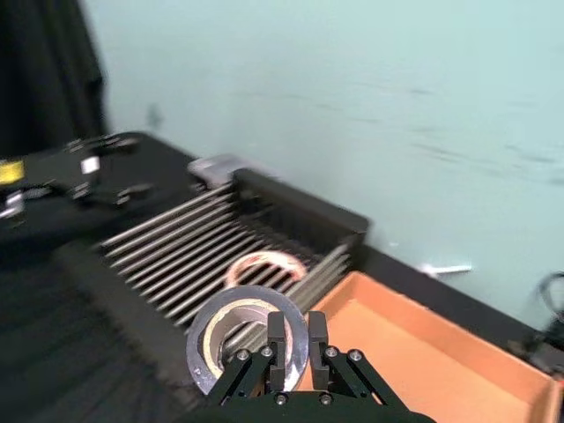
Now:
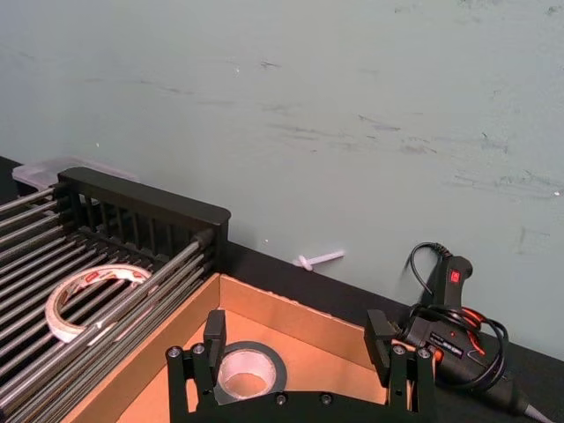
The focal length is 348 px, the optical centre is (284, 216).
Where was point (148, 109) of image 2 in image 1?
[301, 120]
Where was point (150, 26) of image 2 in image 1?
[313, 51]
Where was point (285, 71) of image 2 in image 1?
[436, 99]
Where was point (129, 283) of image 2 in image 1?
[281, 268]
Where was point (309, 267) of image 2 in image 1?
[434, 275]
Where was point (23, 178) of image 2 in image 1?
[198, 170]
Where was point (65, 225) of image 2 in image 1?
[233, 212]
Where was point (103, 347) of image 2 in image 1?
hidden
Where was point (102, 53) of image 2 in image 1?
[268, 70]
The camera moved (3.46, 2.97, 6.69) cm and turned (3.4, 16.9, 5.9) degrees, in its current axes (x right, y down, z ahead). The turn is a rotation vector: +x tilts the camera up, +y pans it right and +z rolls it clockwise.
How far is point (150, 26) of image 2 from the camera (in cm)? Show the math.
Match in image 1: (313, 51)
Lens distortion: small
Without the rotation = (313, 51) rotated by (-3.4, -16.9, -5.9) degrees = (194, 75)
Shift in y = 75 - 26 = 49 px
Pixels from centre = 75 - 216 = -141 px
Depth = (focal length · move down - pixels from centre · move ahead) / shift = (348 · 2.97 - (-141) · 6.69) / 49 = (1033.56 - (-943.29)) / 49 = 1976.85 / 49 = 40.3 cm
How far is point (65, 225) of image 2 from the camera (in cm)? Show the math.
Match in image 1: (233, 212)
Lens distortion: small
Without the rotation = (233, 212) rotated by (-3.4, -16.9, -5.9) degrees = (121, 245)
Shift in x = 121 - 65 = 56 px
Pixels from centre = 121 - 284 = -163 px
Depth = (focal length · move right - pixels from centre · move ahead) / shift = (348 · 3.46 - (-163) · 6.69) / 56 = (1204.08 - (-1090.47)) / 56 = 2294.55 / 56 = 41.0 cm
